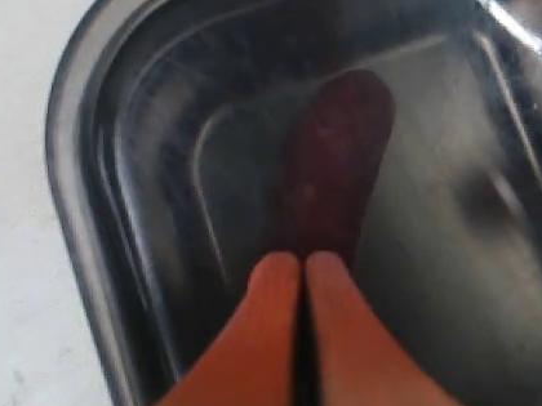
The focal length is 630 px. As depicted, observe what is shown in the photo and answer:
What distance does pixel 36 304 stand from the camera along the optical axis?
7.12 inches

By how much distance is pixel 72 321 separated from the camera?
0.181m

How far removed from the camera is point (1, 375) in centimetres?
18.1

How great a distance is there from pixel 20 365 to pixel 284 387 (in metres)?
0.125

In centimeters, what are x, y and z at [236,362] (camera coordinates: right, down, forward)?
(-0.4, 2.0, 8.3)

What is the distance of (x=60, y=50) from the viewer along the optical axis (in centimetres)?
18.1

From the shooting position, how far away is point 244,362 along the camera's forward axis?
83mm

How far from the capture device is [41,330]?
0.593ft

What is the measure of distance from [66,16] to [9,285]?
0.252ft

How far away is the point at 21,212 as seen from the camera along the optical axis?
0.594ft

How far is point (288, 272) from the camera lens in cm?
10.8

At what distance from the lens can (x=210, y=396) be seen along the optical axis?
0.249 ft

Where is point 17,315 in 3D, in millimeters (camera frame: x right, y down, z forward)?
(-69, 30, 181)

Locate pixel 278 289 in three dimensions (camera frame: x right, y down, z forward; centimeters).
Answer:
(0.1, 1.4, 10.2)
